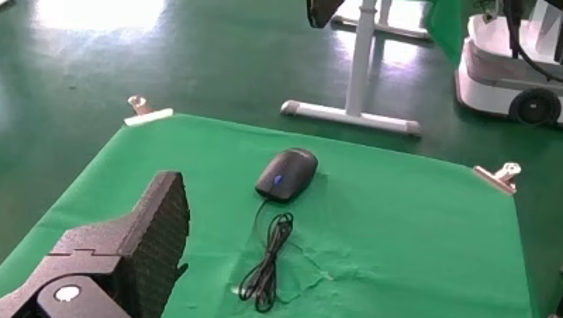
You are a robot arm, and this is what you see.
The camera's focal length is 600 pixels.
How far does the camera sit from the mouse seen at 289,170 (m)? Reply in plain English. The mouse seen at 289,170 sits about 0.79m away.
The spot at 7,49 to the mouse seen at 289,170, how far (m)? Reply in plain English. Roughly 2.09m.
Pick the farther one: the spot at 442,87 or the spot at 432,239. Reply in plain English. That's the spot at 442,87.
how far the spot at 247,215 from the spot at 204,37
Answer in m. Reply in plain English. About 1.98m apart.
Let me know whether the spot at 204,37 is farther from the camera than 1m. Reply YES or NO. YES
